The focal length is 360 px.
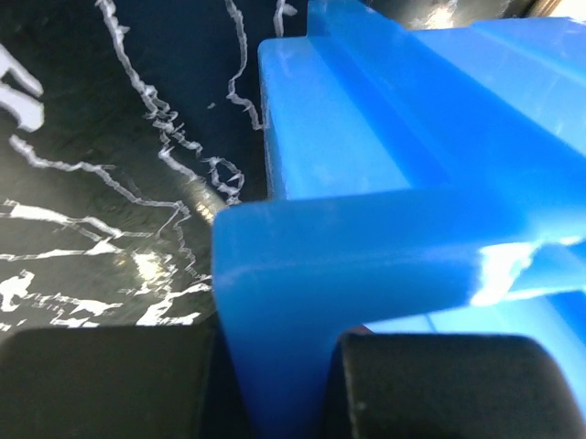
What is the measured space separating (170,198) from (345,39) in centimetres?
9.1

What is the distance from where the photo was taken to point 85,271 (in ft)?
0.500

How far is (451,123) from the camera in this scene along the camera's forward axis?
0.073 meters

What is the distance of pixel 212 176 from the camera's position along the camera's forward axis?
154 millimetres

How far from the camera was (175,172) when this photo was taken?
14.1 centimetres

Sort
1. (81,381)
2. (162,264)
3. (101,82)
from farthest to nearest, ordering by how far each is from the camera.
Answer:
(162,264), (101,82), (81,381)

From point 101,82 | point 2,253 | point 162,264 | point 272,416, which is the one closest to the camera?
point 272,416

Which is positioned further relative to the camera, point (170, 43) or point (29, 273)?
point (29, 273)

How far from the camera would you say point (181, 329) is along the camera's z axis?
0.142 feet

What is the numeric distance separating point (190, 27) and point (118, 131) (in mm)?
40

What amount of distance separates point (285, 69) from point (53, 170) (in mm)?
80

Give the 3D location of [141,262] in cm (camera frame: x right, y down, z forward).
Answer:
(-7.2, 1.9, 16.8)

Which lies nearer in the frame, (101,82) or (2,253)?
(101,82)

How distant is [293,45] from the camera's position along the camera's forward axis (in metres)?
0.116

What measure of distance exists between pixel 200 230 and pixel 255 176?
0.039 meters

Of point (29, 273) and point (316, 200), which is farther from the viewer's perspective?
point (29, 273)

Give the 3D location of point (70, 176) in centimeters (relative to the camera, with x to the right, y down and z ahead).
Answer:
(-7.5, -1.6, 11.8)

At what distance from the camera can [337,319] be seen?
52mm

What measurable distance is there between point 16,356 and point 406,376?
4.4 cm

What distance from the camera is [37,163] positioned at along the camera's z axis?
109 millimetres

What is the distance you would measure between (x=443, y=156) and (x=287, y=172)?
29mm

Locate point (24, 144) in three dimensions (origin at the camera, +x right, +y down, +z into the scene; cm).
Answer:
(-7.9, -2.3, 10.3)

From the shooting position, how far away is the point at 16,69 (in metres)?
0.090
